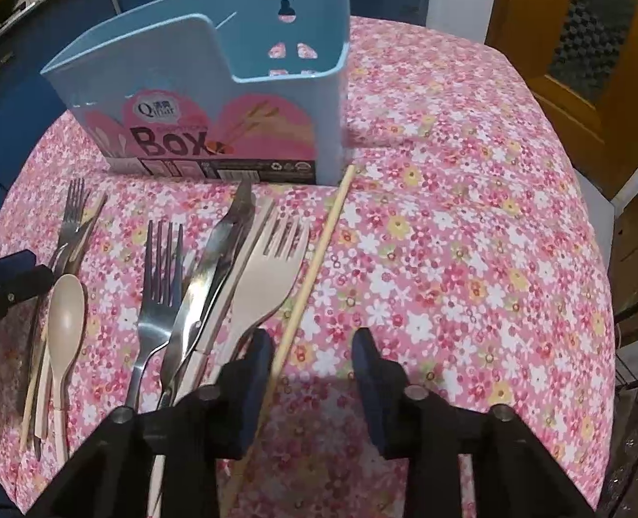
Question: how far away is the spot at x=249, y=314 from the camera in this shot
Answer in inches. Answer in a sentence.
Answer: It's 5.2 inches away.

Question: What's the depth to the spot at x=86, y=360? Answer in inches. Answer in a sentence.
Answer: That's 4.8 inches.

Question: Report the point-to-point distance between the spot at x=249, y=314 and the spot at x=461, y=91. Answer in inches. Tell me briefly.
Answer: About 9.8 inches, straight-line.

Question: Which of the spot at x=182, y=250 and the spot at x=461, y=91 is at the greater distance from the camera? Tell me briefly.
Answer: Farther: the spot at x=461, y=91

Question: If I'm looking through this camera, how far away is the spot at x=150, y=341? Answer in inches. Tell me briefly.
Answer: Depth: 5.0 inches.

